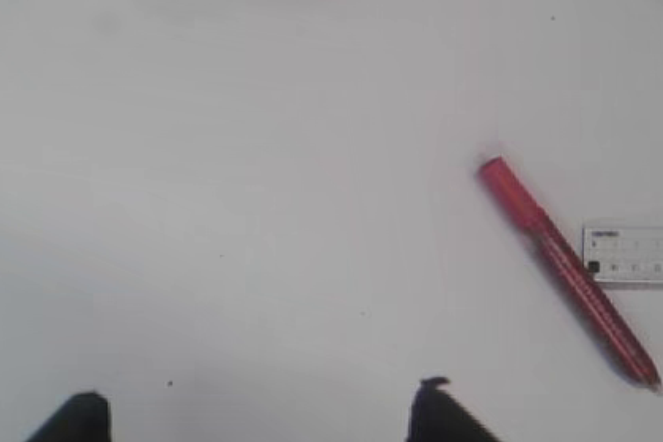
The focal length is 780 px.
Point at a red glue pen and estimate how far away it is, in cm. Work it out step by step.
Location: (570, 273)
Opposite edges: (487, 162), (654, 388)
Apparent span = sqrt((654 - 487)^2 + (388 - 162)^2) = 281 px
Actual span: about 12.8 cm
Distance = focal length * actual span / apparent span = 780 * 12.8 / 281 = 35.5 cm
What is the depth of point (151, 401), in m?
0.316
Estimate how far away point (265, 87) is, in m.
0.326
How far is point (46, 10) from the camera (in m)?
0.310
